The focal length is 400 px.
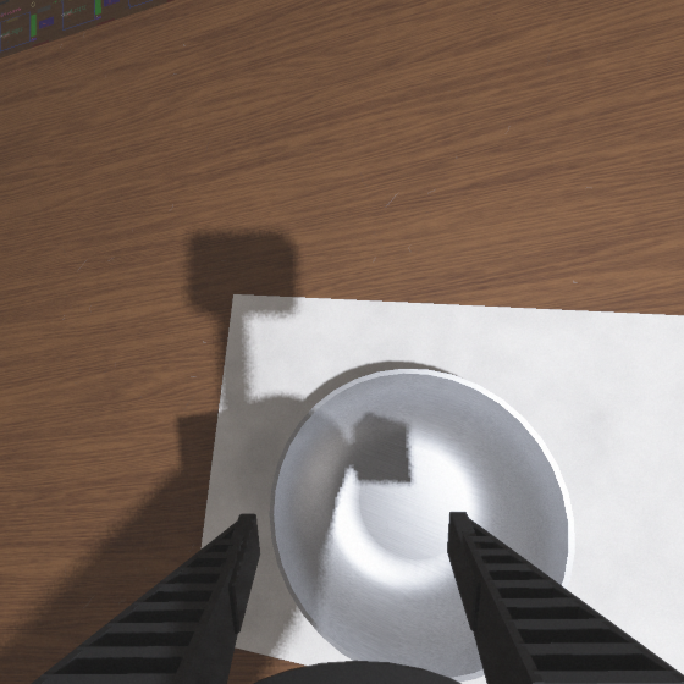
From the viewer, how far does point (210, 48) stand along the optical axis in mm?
360

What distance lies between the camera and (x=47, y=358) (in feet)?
1.150

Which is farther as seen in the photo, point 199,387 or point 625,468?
point 199,387

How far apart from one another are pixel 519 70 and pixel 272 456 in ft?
1.137

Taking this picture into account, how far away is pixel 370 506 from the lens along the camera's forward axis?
0.901ft

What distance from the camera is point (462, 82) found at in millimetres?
308

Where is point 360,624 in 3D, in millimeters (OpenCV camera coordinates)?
(12, 177, 247)

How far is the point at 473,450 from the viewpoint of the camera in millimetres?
263

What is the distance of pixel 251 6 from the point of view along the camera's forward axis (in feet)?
1.172

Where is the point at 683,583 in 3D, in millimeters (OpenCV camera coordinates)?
(205, 145, 237)

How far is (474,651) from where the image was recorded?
8.97 inches

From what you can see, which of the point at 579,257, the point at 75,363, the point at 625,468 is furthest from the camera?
the point at 75,363

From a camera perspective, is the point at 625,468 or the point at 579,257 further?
the point at 579,257

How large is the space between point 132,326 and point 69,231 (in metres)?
0.118

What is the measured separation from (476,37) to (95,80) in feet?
1.151

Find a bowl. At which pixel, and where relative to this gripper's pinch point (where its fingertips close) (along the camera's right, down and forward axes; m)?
[395, 506], offset (0.033, 0.051, 0.144)

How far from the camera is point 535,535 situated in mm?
238

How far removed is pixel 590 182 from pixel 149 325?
0.357 meters
